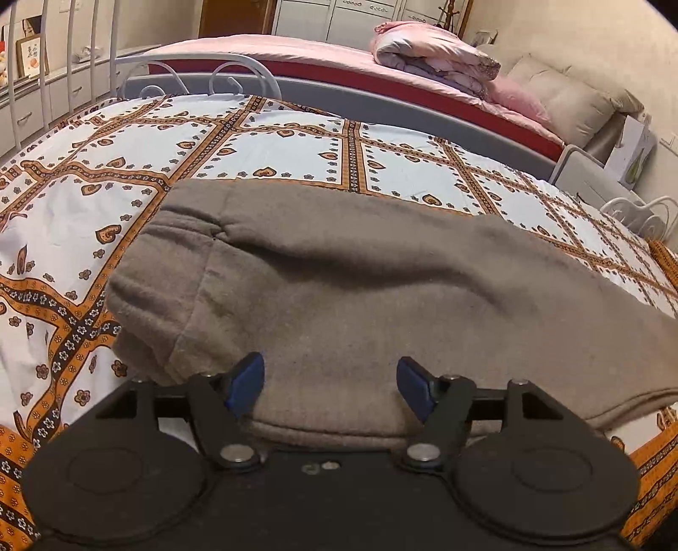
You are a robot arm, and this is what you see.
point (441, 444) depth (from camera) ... 62 mm
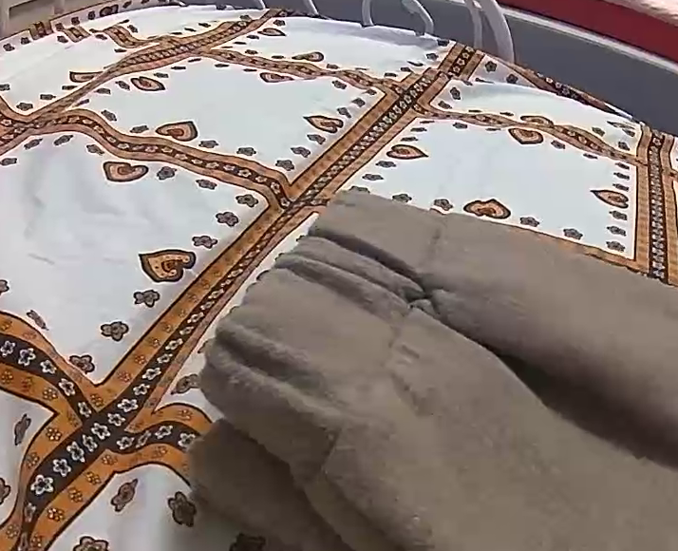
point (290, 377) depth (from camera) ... 185 mm
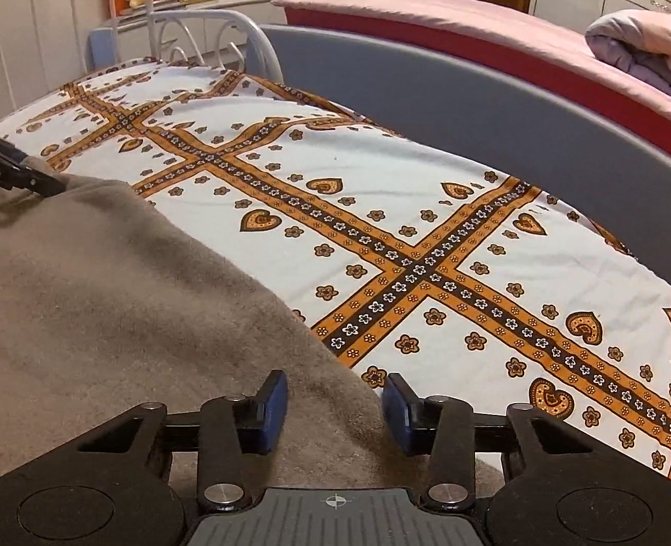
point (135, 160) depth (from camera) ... 272 mm
